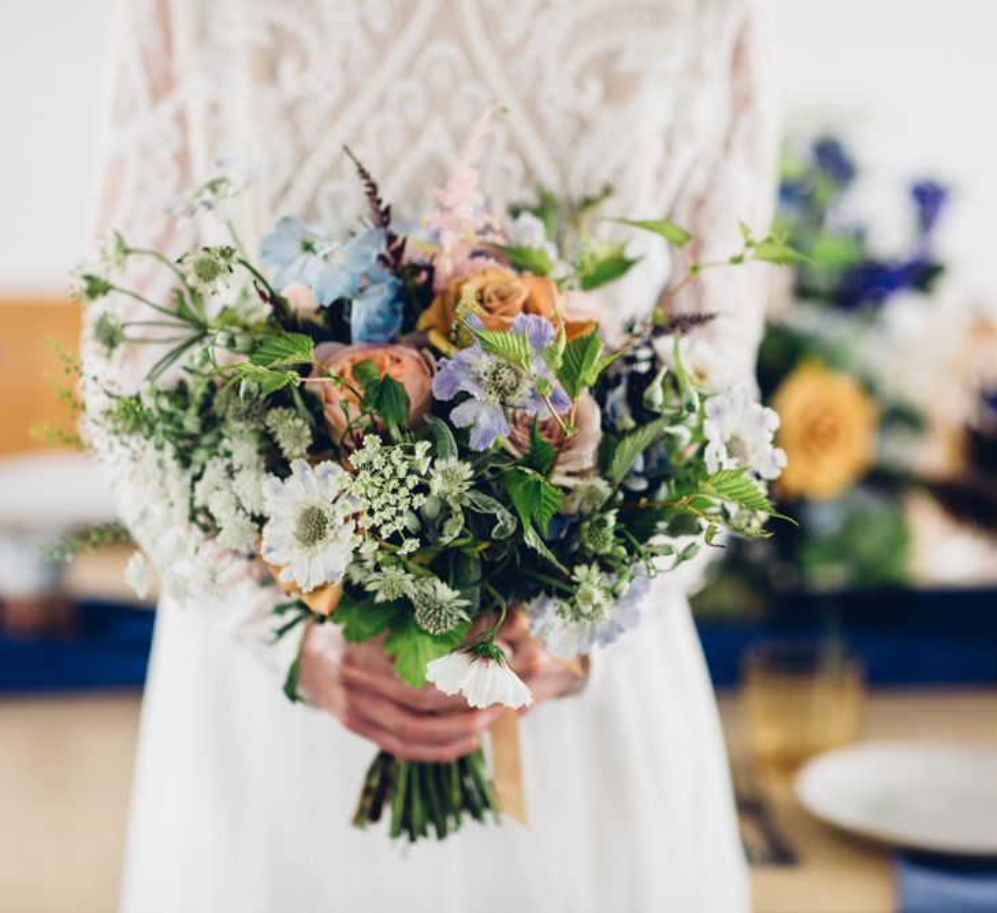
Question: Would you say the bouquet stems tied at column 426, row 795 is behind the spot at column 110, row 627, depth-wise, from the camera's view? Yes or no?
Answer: no

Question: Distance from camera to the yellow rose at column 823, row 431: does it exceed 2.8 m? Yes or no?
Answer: no

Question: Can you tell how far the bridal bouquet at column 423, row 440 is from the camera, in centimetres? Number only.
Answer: 73.0

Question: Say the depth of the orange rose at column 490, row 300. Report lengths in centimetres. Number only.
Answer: 74.9

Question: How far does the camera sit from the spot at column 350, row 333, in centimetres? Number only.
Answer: 78.0

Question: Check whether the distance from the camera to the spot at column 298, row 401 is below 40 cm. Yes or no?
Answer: no

